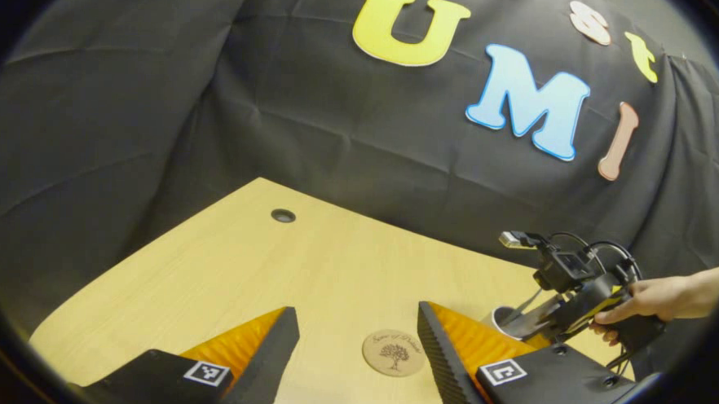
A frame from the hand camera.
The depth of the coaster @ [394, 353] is 31 cm.
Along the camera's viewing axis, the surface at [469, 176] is 77 cm out.
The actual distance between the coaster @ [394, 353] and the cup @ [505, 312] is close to 19 cm.
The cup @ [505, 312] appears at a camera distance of 33 cm.
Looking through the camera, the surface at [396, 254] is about 61 cm away.
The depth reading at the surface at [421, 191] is 82 cm.
